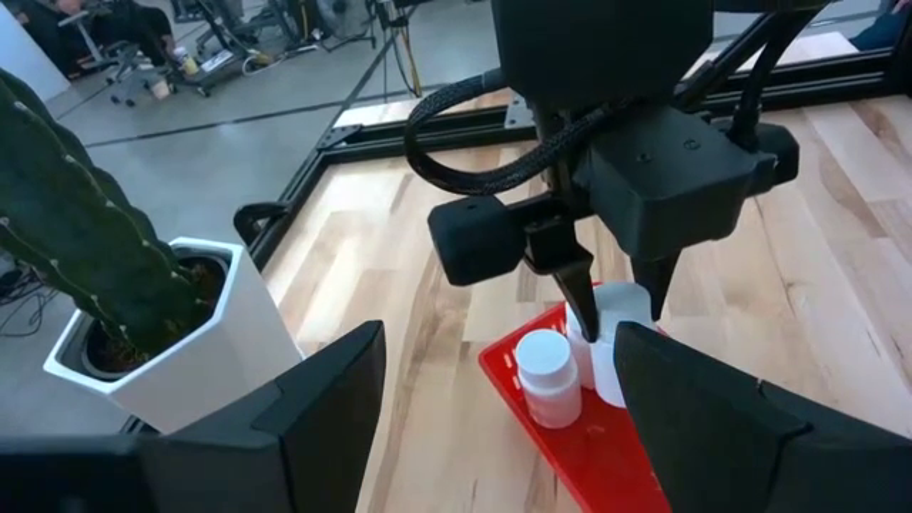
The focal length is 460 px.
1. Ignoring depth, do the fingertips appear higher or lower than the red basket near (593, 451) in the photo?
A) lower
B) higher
B) higher
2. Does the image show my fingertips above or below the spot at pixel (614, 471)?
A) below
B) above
B) above
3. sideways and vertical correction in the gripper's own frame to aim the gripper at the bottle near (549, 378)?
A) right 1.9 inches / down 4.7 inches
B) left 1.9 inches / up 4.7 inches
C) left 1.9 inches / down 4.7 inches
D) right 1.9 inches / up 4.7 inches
A) right 1.9 inches / down 4.7 inches
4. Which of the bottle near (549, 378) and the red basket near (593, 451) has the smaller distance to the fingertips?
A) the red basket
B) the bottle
B) the bottle
